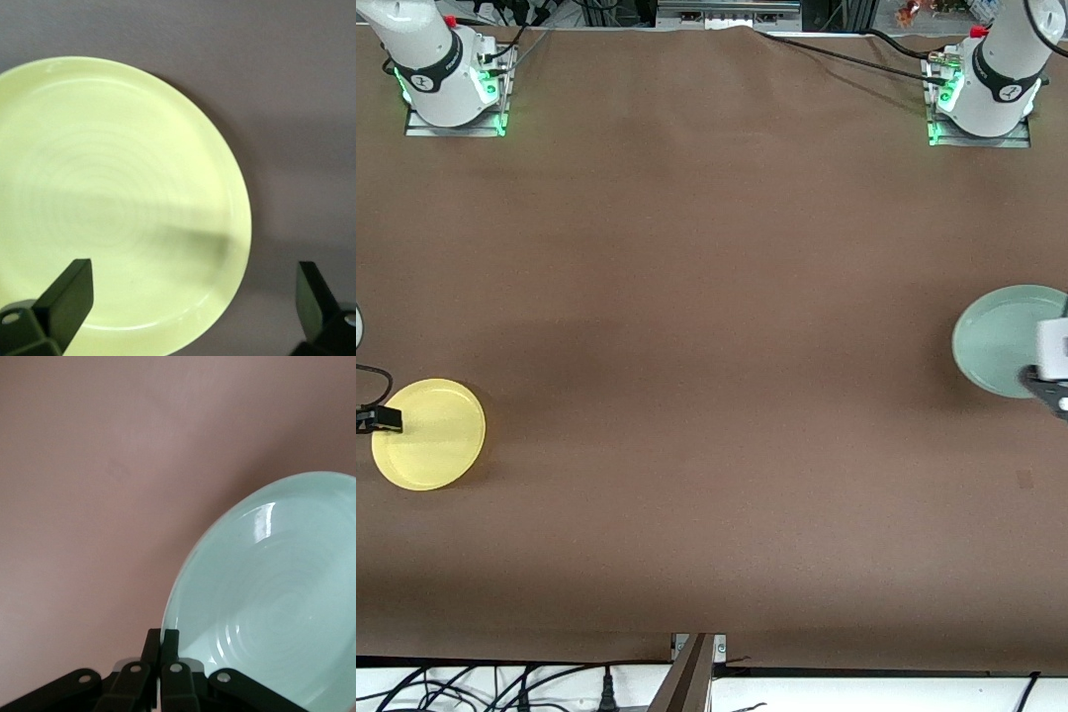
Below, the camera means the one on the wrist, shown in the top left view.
Q: how far are the fingertips from the yellow plate @ 89,203 (cm)? Return JSON. -> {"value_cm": 8.5}
